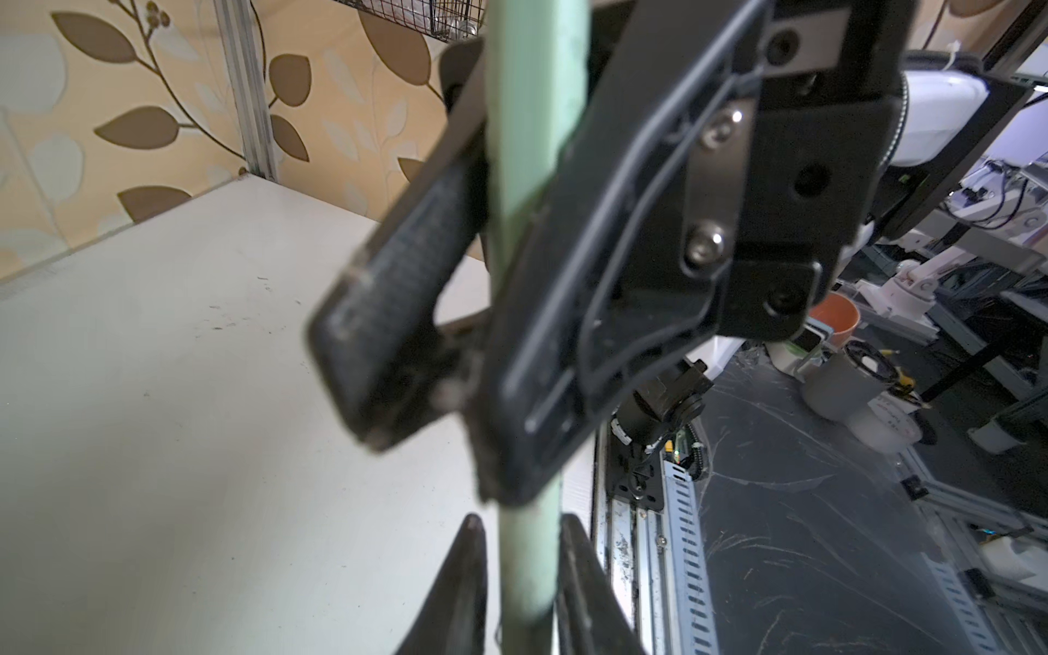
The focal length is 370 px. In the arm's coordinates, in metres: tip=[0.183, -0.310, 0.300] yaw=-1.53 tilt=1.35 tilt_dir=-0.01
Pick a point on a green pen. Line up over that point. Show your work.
Green pen: pixel (530, 596)
Spot straight below the gripper: (520, 537)
Error right in the picture ≈ -0.003 m
Error up in the picture ≈ -0.019 m
Picture right, in the arm's axes = (cos(yaw), sin(yaw)) = (cos(-1.53), sin(-1.53)) = (0.041, -0.999)
Picture up, in the arm's axes = (-sin(yaw), cos(yaw)) = (0.999, 0.041)
Move = error right × picture right + error up × picture up = -0.003 × (0.041, -0.999) + (-0.019) × (0.999, 0.041) = (-0.019, 0.002) m
Goal = tip + move = (0.183, -0.310) + (-0.019, 0.002) = (0.164, -0.308) m
Length of the move = √((-0.019)² + 0.002²) = 0.019 m
Already lined up (within 0.02 m)? 0.019 < 0.02, so yes
